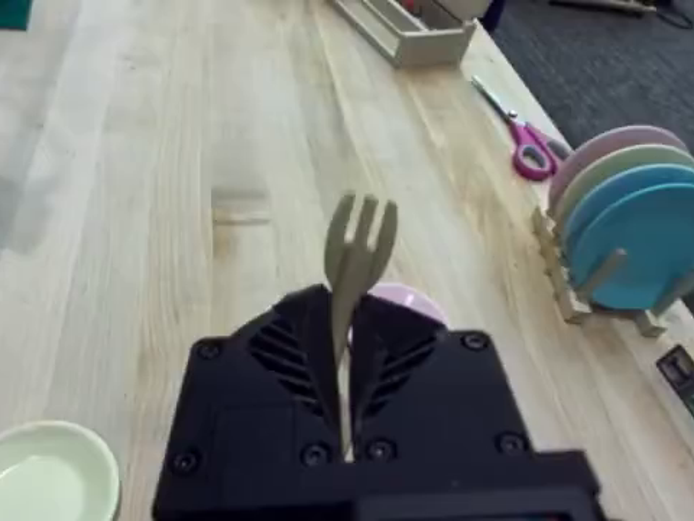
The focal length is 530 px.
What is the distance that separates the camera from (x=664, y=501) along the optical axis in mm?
339

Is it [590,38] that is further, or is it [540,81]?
[590,38]

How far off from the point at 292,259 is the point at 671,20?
451.7 cm

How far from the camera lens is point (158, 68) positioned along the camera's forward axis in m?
0.534

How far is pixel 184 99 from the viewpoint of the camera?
507 millimetres

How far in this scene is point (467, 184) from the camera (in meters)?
0.518

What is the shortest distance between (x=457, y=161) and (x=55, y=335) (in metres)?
0.394

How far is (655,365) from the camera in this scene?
0.415 meters

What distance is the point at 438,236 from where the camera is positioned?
458 mm

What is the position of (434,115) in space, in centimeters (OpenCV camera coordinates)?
(9.8, -16.4, 59.4)

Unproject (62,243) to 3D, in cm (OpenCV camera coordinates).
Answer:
(-19.8, -1.2, 36.5)

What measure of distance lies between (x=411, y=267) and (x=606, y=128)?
245.8cm

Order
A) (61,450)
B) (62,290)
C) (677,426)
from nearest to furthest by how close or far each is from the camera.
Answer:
(61,450), (62,290), (677,426)

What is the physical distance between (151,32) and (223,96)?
0.135m

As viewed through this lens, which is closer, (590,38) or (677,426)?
(677,426)

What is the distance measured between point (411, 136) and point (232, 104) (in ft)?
0.610

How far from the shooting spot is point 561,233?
17.44 inches

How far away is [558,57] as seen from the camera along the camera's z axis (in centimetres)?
294.7

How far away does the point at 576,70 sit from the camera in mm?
2873

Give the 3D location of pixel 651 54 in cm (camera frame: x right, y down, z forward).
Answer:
(187.9, -127.6, 327.3)

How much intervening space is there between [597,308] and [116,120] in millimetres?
444

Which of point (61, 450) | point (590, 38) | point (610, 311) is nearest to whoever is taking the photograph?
point (61, 450)

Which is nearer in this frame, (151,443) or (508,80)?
(151,443)
